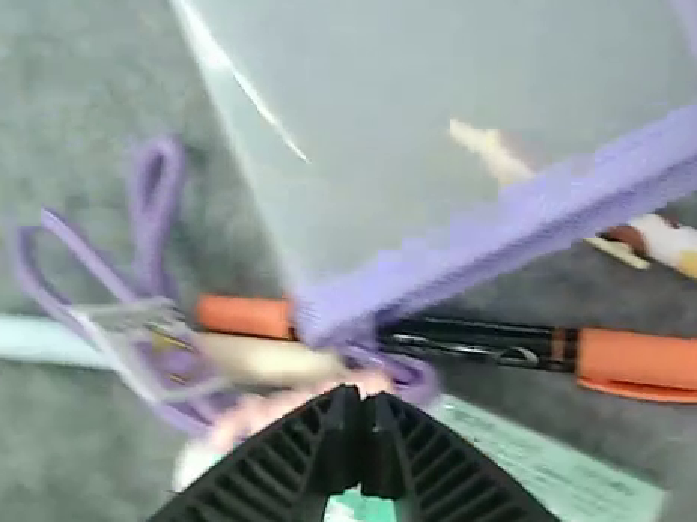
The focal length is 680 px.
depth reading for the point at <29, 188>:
221 millimetres.
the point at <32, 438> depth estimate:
209 millimetres.
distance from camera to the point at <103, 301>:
207 millimetres.
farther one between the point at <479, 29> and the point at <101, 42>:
The point at <101, 42>.
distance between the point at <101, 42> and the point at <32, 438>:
121 millimetres.
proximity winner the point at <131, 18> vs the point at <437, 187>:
The point at <437, 187>.
